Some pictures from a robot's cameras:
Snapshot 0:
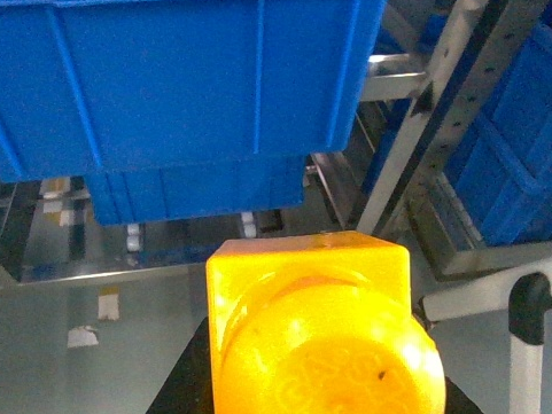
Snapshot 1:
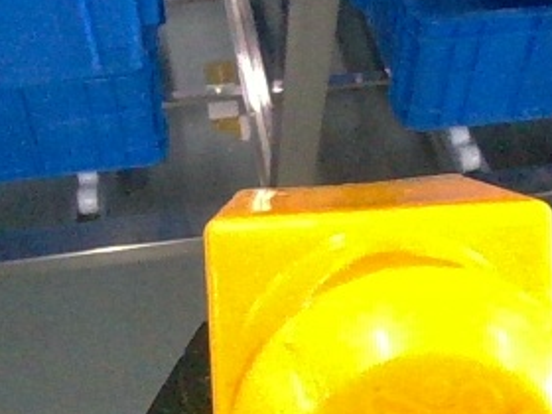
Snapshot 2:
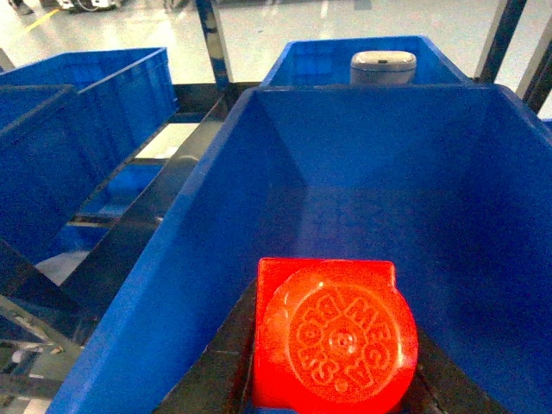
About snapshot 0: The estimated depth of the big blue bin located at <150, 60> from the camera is 32.8 centimeters.
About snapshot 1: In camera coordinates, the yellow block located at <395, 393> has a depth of 6.1 centimeters.
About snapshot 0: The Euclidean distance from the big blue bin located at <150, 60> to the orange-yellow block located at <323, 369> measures 31.1 centimeters.
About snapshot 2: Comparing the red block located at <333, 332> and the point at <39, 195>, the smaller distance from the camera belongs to the red block located at <333, 332>.
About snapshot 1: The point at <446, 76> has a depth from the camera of 88.5 centimeters.
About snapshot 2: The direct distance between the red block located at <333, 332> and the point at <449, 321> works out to 37.4 centimeters.
